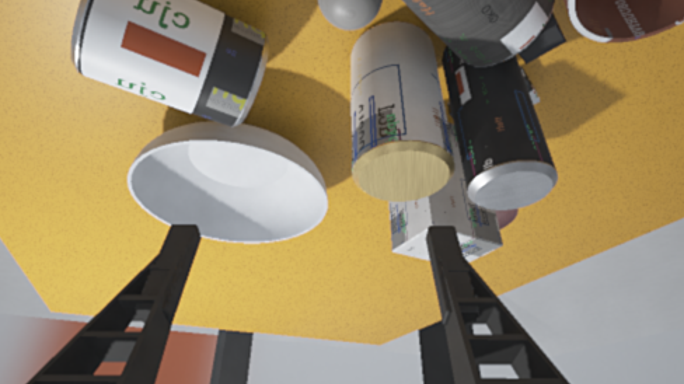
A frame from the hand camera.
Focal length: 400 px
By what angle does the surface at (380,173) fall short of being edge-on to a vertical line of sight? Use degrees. about 90 deg
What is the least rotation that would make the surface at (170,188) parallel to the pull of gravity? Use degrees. about 42 deg
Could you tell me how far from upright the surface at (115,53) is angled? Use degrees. about 71 deg
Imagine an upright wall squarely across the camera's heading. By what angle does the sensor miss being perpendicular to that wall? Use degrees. about 58 deg
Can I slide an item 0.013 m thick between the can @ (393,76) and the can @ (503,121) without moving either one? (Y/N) N
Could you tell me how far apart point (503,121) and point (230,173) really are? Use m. about 0.310 m
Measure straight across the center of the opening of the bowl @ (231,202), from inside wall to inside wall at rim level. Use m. about 0.190 m
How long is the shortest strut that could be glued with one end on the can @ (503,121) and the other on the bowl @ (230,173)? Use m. about 0.136 m
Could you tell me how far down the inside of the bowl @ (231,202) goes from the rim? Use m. about 0.053 m
